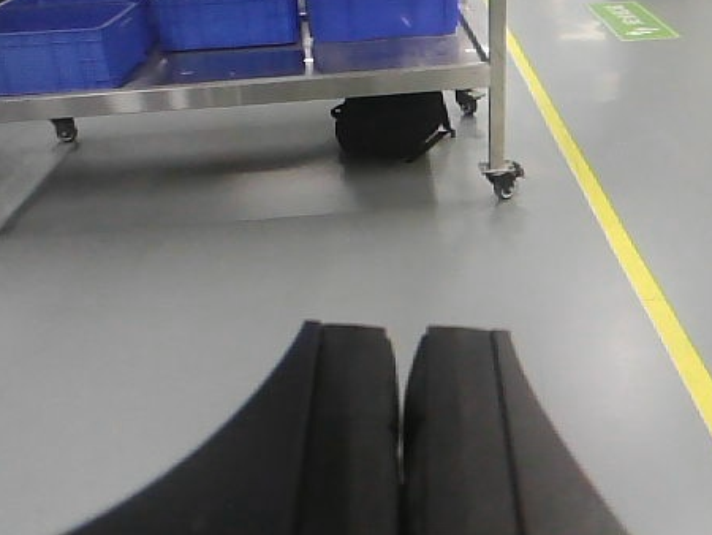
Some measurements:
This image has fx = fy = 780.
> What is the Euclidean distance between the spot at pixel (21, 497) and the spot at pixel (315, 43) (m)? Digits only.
1.471
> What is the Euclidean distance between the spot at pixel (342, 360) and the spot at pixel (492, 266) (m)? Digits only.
1.773
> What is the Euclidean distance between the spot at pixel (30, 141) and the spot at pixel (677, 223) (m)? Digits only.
2.130
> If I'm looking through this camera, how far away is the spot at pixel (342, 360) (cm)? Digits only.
10.8
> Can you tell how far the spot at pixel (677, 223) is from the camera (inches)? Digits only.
77.6
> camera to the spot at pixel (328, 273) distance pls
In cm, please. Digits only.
187.4
